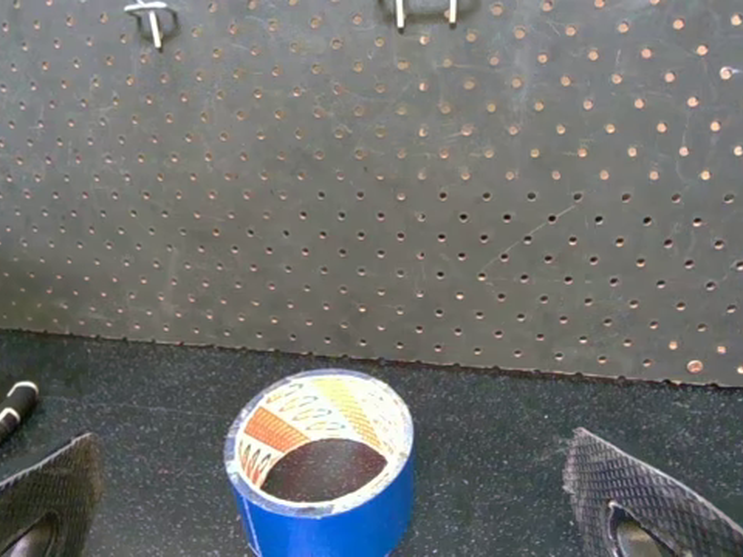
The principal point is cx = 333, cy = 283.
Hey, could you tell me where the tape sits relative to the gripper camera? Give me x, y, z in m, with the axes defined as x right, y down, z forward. (0.017, 0.087, 0.207)
